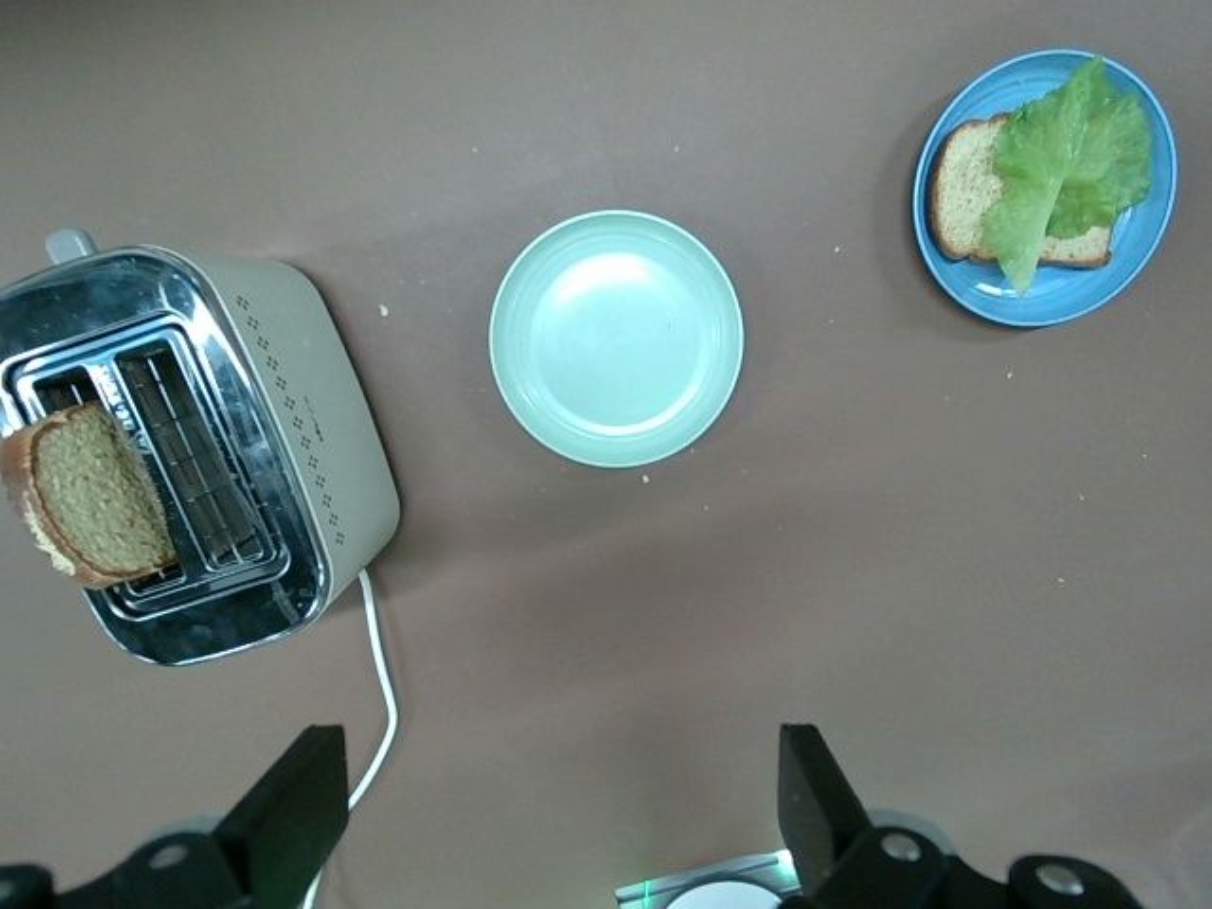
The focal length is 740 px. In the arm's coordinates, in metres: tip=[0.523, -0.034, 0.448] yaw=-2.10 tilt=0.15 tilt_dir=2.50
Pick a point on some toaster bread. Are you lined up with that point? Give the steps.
Toaster bread: at (78, 481)
Where the gripper would land: (609, 406)
Offset right in the picture ≈ -0.297 m
Offset up in the picture ≈ -0.003 m
Picture right, in the arm's axes = (cos(yaw), sin(yaw)) = (cos(-2.10), sin(-2.10)) = (-0.505, -0.863)
Picture up, in the arm's axes = (-sin(yaw), cos(yaw)) = (0.863, -0.505)
Move = offset right * picture right + offset up * picture up = -0.297 * (-0.505, -0.863) + (-0.003) * (0.863, -0.505) = (0.147, 0.258) m
New position = tip + move = (0.523, -0.034) + (0.147, 0.258) = (0.670, 0.224) m
Length of the move = sqrt(0.147^2 + 0.258^2) = 0.297 m
Lined up (within 0.02 m)? 0.297 >= 0.02, so no
